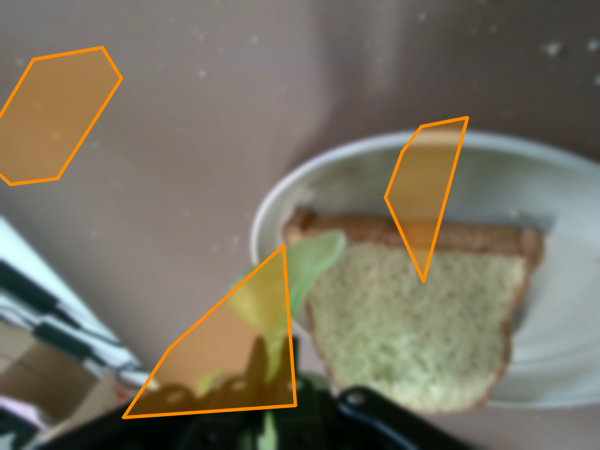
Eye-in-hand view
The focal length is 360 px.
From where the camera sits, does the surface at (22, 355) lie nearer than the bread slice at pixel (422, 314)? No
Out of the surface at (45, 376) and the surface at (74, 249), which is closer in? The surface at (74, 249)
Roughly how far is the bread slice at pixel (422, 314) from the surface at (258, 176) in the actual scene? 11.3 centimeters
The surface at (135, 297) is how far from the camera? 40.3 centimeters
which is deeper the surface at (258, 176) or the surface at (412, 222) The surface at (258, 176)
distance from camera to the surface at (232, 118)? 17.6 centimeters
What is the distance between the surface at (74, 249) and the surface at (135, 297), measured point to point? 8.0 centimeters
